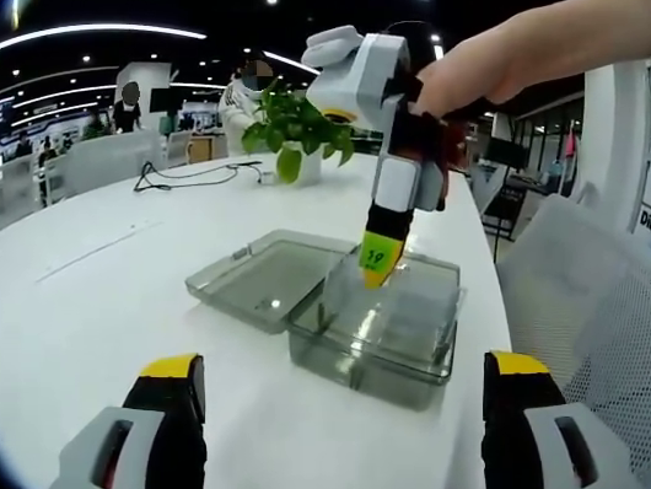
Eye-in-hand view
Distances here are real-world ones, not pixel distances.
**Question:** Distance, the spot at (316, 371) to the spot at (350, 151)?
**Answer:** approx. 0.641 m

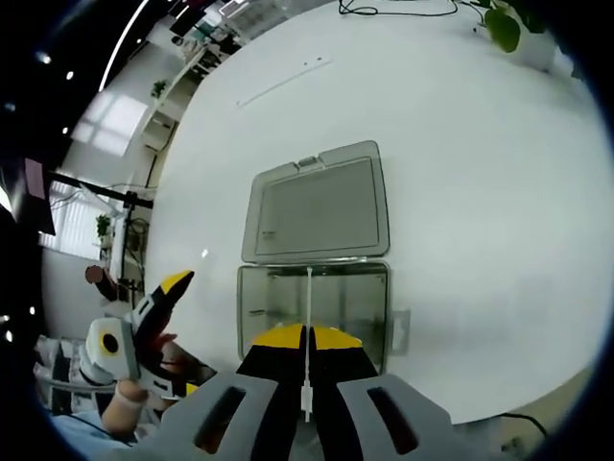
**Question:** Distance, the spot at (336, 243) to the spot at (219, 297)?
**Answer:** approx. 0.227 m

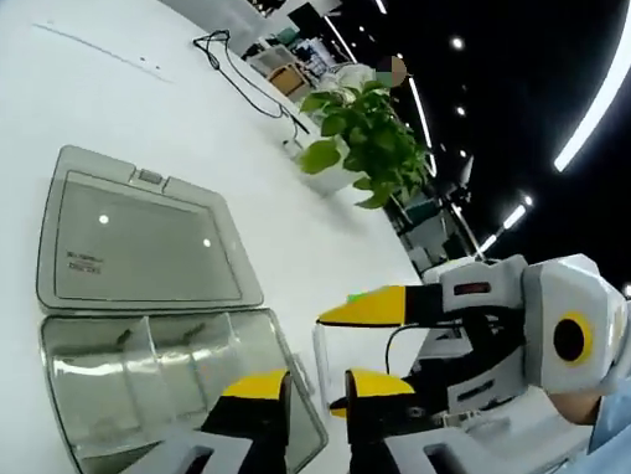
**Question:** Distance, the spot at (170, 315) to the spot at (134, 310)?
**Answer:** approx. 0.023 m

